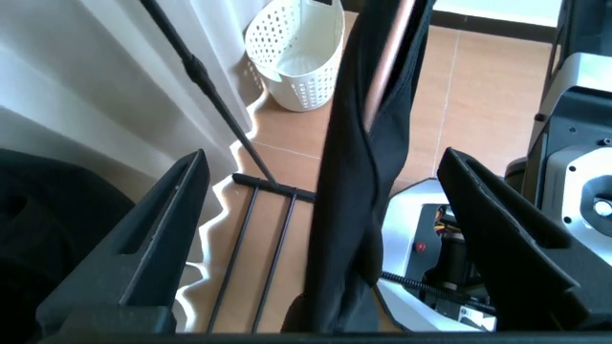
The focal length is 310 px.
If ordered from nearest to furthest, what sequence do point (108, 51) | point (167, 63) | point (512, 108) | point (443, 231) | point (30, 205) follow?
point (30, 205) → point (108, 51) → point (167, 63) → point (443, 231) → point (512, 108)

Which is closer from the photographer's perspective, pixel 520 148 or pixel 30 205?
pixel 30 205

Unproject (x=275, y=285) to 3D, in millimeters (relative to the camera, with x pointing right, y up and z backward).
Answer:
(-109, -448, -1229)

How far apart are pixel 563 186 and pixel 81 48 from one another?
2.446ft

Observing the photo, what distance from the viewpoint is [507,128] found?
131.8 cm

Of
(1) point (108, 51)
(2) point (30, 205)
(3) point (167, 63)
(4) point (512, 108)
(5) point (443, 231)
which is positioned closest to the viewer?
(2) point (30, 205)

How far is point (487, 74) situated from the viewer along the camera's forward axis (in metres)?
1.43

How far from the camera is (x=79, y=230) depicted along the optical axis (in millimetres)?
455

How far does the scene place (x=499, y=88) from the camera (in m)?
1.39

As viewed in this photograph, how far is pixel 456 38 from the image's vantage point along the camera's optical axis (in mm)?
1523

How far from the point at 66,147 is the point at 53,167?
0.11 meters

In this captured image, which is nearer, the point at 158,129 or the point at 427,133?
the point at 158,129

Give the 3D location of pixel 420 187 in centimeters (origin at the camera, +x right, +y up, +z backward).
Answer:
(38.6, -5.1, -102.5)

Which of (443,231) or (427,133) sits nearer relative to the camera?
(443,231)

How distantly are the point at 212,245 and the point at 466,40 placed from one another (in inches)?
60.38

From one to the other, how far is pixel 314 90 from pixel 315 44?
31.9cm

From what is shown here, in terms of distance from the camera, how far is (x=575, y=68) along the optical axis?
379 mm

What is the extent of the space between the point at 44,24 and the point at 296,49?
46.68 inches

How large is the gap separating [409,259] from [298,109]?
0.83m

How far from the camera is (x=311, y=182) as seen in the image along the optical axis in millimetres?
1352

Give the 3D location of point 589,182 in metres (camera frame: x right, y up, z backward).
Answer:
(0.321, -0.011, -0.345)

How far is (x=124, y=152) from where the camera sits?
72.2cm

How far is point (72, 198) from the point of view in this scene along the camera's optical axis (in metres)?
0.47
